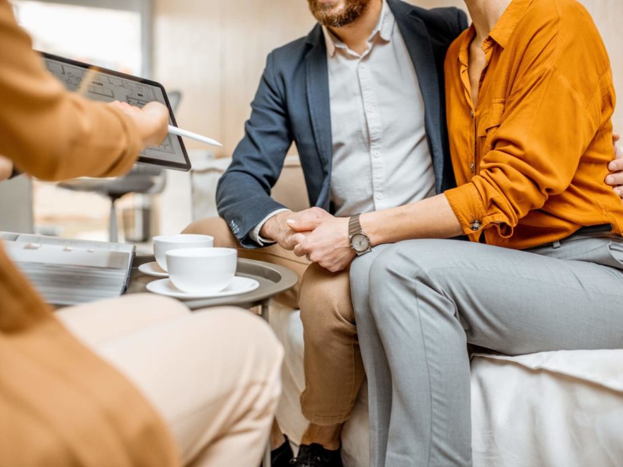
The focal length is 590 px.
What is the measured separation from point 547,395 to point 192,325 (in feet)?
2.13

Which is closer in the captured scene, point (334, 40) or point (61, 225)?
point (334, 40)

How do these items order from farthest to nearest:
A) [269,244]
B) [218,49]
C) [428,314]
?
1. [218,49]
2. [269,244]
3. [428,314]

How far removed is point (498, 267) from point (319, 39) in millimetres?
897

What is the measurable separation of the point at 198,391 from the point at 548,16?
3.05 ft

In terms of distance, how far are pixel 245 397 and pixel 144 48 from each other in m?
5.31

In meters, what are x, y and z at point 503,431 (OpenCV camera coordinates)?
(0.32, 0.32, 0.97)

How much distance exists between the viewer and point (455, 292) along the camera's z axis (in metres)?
0.95

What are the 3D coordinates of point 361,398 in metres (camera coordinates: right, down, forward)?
(0.10, 0.33, 1.19)

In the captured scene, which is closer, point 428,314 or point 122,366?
point 122,366

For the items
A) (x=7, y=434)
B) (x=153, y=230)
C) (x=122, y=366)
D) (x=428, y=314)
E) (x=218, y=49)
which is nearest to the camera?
(x=7, y=434)

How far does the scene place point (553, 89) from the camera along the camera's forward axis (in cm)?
101

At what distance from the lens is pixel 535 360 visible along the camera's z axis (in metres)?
0.96

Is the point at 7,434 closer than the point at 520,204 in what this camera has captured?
Yes

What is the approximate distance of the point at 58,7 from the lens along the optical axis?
524cm

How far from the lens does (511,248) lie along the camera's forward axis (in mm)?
1084

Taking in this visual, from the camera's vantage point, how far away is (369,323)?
104 cm

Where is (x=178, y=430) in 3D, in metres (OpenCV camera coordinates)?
(-0.11, 0.16, 0.48)

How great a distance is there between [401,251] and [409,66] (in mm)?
705

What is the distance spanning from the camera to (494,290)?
3.11 feet

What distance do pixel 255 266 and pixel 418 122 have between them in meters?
0.63

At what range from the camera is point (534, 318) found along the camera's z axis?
0.95 meters

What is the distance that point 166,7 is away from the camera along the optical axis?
497 cm
